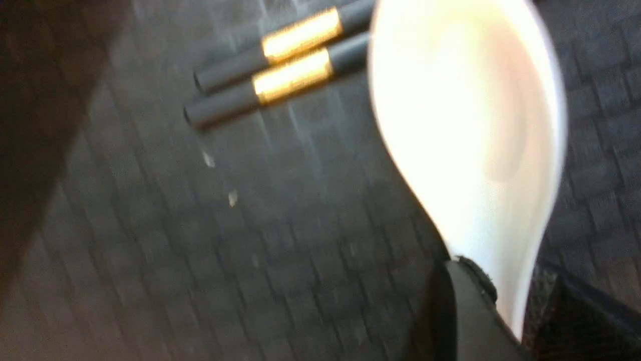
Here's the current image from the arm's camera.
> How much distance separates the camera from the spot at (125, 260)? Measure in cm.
12.0 cm.
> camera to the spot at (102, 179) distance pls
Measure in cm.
11.7 cm.
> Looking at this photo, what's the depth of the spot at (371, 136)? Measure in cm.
11.5 cm.
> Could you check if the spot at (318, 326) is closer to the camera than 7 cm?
No.
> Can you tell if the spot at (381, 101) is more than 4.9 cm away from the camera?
Yes.
